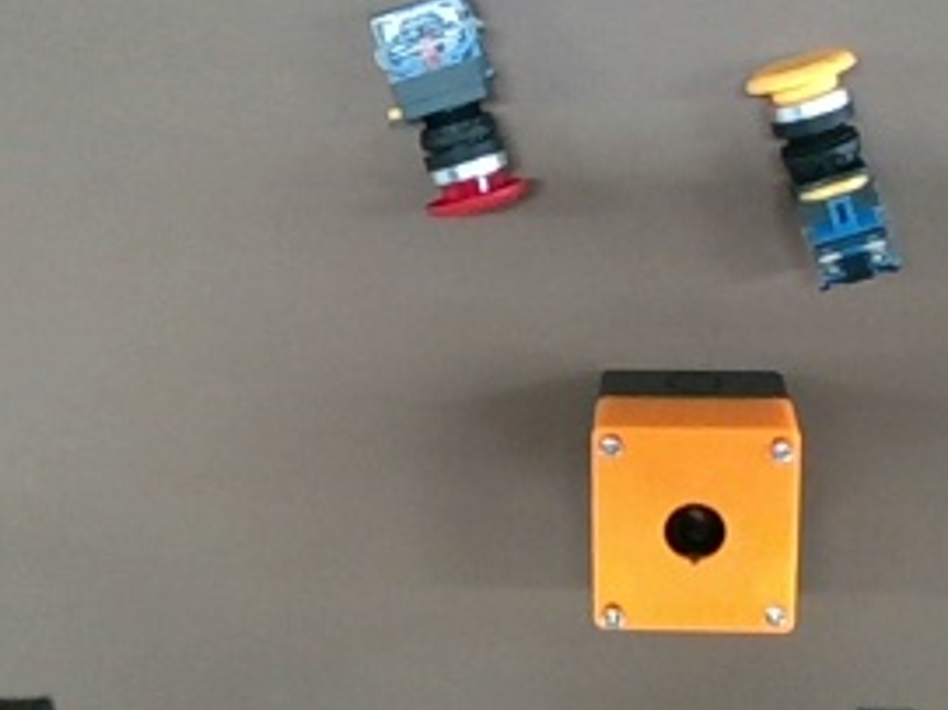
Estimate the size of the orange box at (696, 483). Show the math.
Real span ≈ 9.4 cm
Edge pixels: (696, 372), (696, 631)
Span in pixels = 631 - 372 = 259 px
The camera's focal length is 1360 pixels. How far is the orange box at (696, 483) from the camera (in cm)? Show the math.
Depth = focal length · real span / span in pixels = 1360 · 9.4 / 259 = 49.4 cm
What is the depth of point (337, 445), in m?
0.55
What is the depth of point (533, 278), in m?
0.52
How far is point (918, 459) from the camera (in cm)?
53.1
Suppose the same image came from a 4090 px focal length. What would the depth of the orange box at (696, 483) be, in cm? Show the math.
Depth = focal length · real span / span in pixels = 4090 · 9.4 / 259 = 148.4 cm
